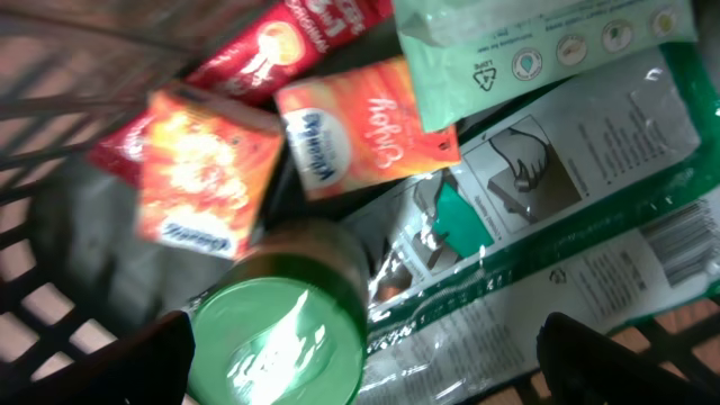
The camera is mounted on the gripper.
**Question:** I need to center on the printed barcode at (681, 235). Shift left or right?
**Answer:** Right

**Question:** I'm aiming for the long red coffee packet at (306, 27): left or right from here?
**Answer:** Left

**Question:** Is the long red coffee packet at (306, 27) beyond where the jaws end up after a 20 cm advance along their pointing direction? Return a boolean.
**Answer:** False

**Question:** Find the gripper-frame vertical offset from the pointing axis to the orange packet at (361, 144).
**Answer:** Up by 2.5 cm

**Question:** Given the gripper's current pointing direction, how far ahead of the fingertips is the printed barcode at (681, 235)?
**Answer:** 8.0 cm

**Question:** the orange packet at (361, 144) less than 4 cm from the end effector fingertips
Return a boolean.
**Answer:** False

